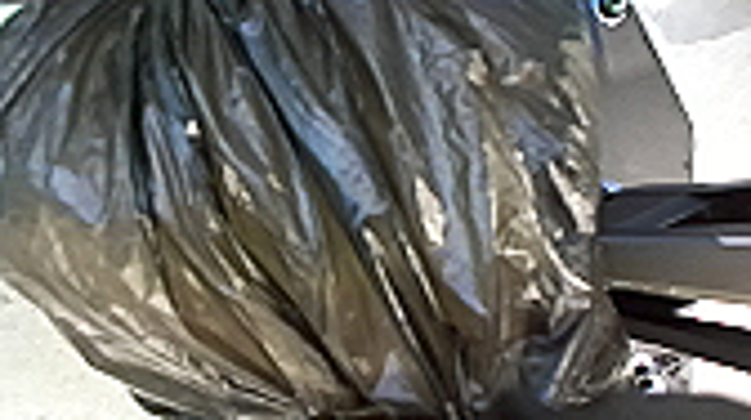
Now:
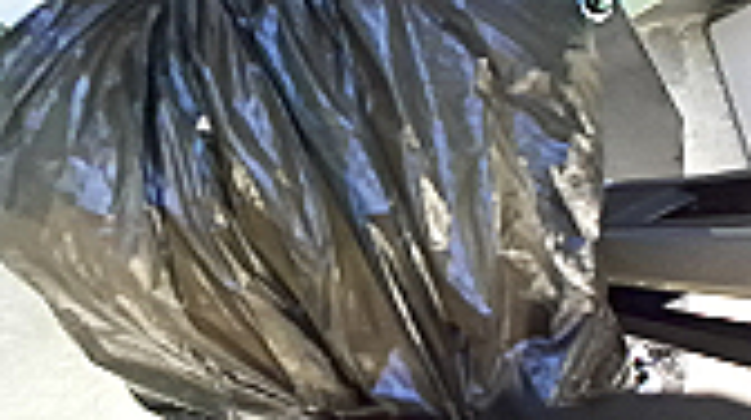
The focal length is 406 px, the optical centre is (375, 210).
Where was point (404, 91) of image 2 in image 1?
[394, 89]
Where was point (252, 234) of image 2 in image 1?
[246, 239]
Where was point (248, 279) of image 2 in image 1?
[243, 284]
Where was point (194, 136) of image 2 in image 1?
[183, 141]
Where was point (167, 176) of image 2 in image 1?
[157, 183]
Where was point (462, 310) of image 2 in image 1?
[459, 310]
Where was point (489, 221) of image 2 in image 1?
[485, 220]
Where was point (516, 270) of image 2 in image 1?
[513, 269]
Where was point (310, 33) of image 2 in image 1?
[297, 31]
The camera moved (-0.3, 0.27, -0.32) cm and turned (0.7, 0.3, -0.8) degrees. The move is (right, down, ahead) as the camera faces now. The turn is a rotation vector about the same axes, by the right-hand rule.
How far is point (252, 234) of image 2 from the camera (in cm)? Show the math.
Same point in image 1: (246, 239)
Lens distortion: small
Without the rotation = (246, 239) rotated by (-0.7, -0.3, 0.8) degrees = (243, 242)
Parallax in x = 243 - 252 = -9 px, too small to triangulate
Estimated depth ≈ 13.3 cm
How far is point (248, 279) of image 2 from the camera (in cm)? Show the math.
Same point in image 1: (243, 284)
Lens distortion: small
Without the rotation = (243, 284) rotated by (-0.7, -0.3, 0.8) degrees = (239, 287)
Parallax in x = 239 - 248 = -9 px, too small to triangulate
Estimated depth ≈ 13.6 cm
